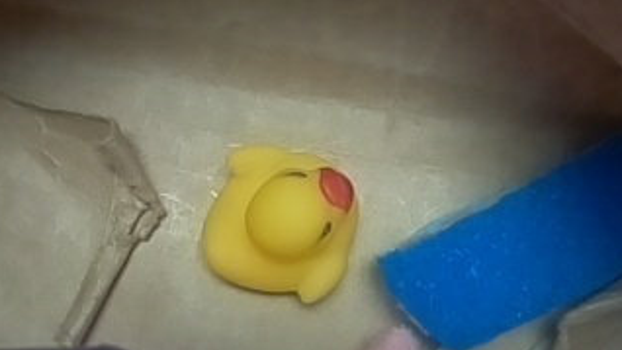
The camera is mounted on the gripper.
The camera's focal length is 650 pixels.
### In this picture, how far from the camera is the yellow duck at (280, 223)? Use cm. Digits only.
12.8

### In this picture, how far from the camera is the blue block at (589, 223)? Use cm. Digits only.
14.1

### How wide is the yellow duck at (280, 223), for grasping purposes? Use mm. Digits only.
30

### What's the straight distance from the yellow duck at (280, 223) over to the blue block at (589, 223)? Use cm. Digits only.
6.7

